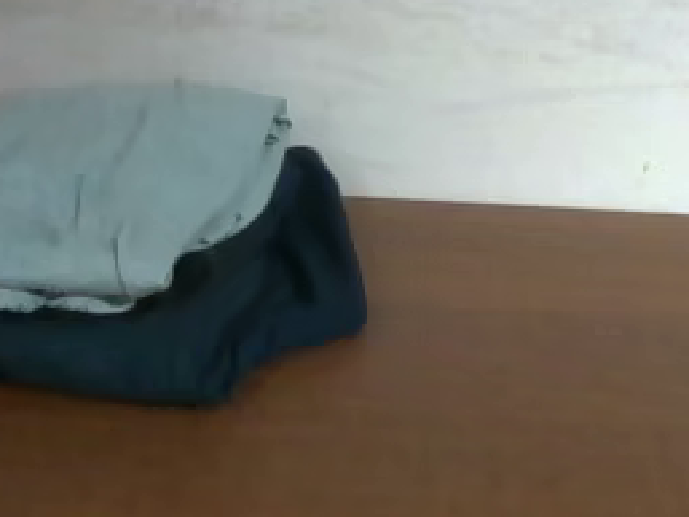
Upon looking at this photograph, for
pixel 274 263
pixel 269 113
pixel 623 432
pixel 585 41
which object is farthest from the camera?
pixel 585 41

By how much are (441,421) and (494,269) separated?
0.158 m

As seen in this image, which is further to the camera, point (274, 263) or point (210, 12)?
point (210, 12)

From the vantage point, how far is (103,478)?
1.202ft

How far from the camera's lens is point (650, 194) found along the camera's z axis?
605mm

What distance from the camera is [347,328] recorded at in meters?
0.456

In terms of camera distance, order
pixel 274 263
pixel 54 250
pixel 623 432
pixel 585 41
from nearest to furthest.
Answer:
1. pixel 623 432
2. pixel 54 250
3. pixel 274 263
4. pixel 585 41

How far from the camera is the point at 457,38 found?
1.892 feet

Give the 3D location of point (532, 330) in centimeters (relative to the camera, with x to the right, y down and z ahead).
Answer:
(10.3, 4.0, 46.6)

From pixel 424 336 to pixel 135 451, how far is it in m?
0.160

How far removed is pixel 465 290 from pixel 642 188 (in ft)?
0.607

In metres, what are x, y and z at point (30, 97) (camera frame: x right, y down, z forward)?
(-0.173, -0.089, 0.519)

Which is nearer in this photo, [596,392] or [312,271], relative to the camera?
[596,392]

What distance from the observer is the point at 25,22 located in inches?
24.11

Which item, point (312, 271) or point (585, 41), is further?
point (585, 41)

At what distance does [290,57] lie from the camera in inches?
23.53

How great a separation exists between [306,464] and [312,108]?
307 millimetres

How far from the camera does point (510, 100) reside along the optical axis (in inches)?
23.22

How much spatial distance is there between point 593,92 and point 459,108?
0.091 m

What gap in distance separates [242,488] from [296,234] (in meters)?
0.188

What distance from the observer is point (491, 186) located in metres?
0.619

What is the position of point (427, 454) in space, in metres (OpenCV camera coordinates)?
(0.037, 0.085, 0.374)

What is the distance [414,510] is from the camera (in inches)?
13.53
